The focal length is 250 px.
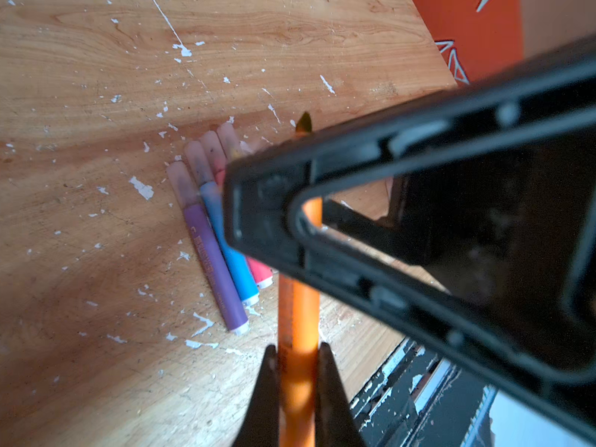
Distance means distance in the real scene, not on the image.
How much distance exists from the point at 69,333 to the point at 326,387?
0.167m

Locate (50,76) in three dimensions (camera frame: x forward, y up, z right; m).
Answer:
(0.180, 0.102, -0.184)

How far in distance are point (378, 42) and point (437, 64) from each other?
0.172m

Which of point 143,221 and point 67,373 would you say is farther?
point 143,221

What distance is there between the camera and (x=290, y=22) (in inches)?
12.70

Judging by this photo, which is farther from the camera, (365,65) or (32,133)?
(365,65)

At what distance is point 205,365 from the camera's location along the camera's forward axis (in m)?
0.182

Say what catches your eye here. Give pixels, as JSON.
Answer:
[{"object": "orange pen", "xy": [299, 310]}]

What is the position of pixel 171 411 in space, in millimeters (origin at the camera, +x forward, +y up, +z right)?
(166, -115, -83)

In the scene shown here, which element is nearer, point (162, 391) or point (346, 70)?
point (162, 391)

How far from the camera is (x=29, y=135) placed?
165 mm

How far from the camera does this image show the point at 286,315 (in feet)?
0.278

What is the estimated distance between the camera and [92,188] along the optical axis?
17.5 cm

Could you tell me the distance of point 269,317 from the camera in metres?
0.214

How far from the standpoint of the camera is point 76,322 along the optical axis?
154 millimetres

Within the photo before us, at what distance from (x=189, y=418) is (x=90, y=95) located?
0.233 metres

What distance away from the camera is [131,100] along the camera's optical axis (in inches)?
8.00

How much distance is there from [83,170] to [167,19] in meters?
0.166
